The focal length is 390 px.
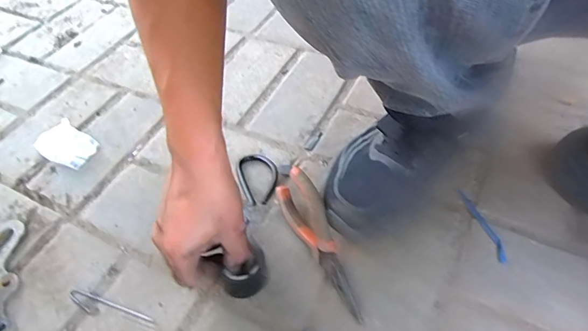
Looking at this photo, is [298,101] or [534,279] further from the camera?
[298,101]

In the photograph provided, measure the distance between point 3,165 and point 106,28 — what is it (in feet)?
1.05

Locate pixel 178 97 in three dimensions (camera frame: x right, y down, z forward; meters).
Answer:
(-0.092, -0.054, 0.308)

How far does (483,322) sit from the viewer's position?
348mm

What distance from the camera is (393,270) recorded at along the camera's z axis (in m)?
0.39

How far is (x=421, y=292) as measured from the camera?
37.1cm

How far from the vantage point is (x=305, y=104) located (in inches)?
21.47

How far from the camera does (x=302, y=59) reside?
0.61 metres

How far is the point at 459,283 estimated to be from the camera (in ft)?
1.23

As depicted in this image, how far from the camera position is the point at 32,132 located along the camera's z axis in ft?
1.80

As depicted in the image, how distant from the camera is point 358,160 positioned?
16.35 inches

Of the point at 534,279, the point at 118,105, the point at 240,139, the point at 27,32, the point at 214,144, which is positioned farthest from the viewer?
the point at 27,32

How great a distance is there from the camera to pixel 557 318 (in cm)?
34.8

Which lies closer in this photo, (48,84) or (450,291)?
(450,291)

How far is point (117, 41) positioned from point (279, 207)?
18.02 inches

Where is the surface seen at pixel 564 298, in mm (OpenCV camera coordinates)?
(253, 124, 361)

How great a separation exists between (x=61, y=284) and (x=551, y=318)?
1.552 ft

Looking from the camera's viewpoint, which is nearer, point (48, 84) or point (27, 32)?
point (48, 84)

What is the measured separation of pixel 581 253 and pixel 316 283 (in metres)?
0.27

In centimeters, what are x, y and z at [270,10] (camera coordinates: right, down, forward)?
(-4.3, -28.0, 70.0)

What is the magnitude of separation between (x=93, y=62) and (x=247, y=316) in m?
0.51

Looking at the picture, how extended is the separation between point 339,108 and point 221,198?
0.892 feet

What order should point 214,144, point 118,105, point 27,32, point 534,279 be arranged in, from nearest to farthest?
point 214,144 < point 534,279 < point 118,105 < point 27,32
